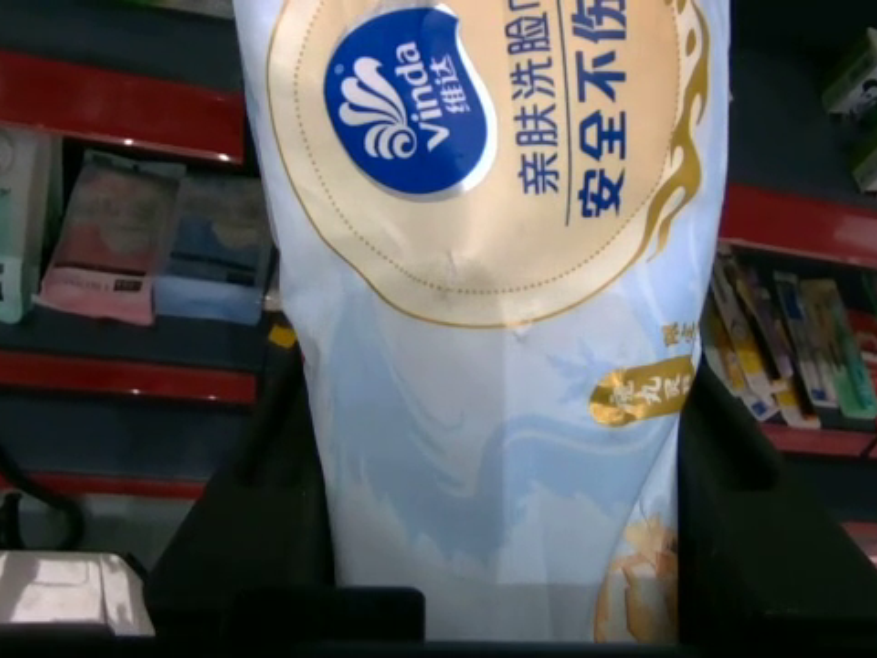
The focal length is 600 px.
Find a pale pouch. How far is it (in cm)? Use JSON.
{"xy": [117, 220], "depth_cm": 69.8}
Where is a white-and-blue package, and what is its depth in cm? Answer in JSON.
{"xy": [211, 284], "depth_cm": 68.6}
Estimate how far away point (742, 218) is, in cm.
40.9
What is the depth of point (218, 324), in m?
0.707
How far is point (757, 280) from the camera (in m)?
0.901
